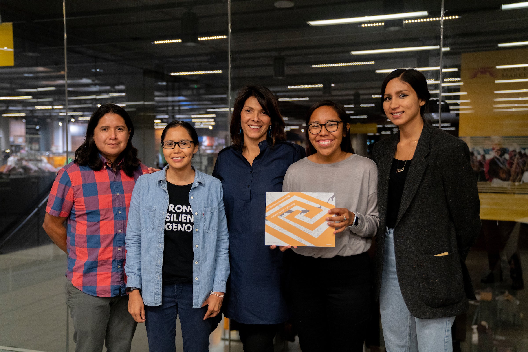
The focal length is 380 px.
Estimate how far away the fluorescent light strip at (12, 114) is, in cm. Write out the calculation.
Endpoints: (1, 115), (25, 114)
True span: about 24.3 cm
Apparent span = sqrt((25 - 1)^2 + (115 - 114)^2) = 24 px
Depth = focal length * true span / apparent span = 380 * 24.3 / 24 = 384.8 cm
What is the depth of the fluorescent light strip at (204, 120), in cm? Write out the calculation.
Endpoints: (191, 120), (214, 120)
True span: about 19.6 cm
Apparent span = 214 - 191 = 23 px
Depth = focal length * true span / apparent span = 380 * 19.6 / 23 = 323.8 cm
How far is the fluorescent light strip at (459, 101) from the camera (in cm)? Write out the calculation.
Endpoints: (445, 102), (470, 101)
True span: about 18.7 cm
Apparent span = sqrt((470 - 445)^2 + (102 - 101)^2) = 25 px
Depth = focal length * true span / apparent span = 380 * 18.7 / 25 = 284.2 cm
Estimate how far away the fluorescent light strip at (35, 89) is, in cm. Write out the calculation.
Endpoints: (16, 91), (55, 88)
True span: about 38.6 cm
Apparent span = sqrt((55 - 16)^2 + (91 - 88)^2) = 39 px
Depth = focal length * true span / apparent span = 380 * 38.6 / 39 = 376.1 cm
